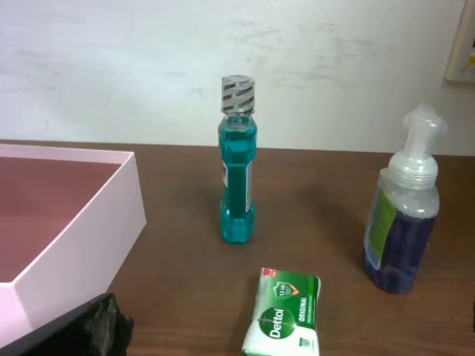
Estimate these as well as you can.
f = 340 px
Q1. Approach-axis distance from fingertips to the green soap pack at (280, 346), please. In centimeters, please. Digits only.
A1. 10.2

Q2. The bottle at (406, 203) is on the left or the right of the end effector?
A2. right

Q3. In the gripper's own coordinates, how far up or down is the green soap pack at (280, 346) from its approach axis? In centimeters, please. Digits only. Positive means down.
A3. 13.3

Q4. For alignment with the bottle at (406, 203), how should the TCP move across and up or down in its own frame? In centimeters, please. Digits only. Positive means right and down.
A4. [10.6, 6.4]

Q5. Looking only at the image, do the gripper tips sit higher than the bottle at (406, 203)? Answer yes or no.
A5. no

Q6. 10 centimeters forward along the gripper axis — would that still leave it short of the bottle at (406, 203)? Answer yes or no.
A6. yes

